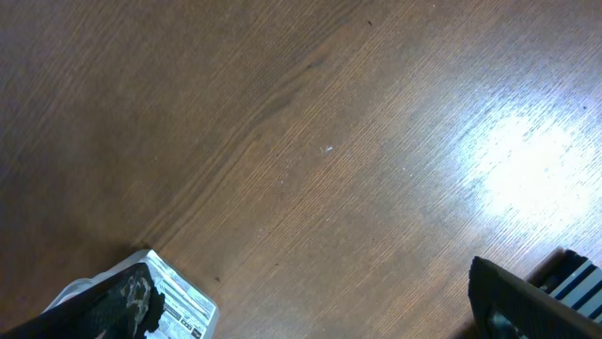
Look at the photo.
**Give me the range from the camera to the spot at (436, 272). (Unit: centimeters)**
32.2 cm.

**From the camera's viewpoint, is the spot at (378, 100) closer in than the spot at (511, 313)? (Y/N)**
N.

**Please determine how far apart the spot at (378, 100) and the spot at (271, 108) are. (Unit: centimeters)**
10.5 cm.

**How far does the spot at (17, 205) lie from the point of view of this shot, in centimeters?**
32.2 cm.

**Estimate the true distance between the spot at (203, 26) and the spot at (17, 205). (Unit: centimeters)**
27.5 cm.

**What distance separates the spot at (511, 313) from the spot at (301, 296), in centimeters?**
28.5 cm.

**Along the viewing direction, how far away is the spot at (301, 296), in centimeters?**
33.0 cm.

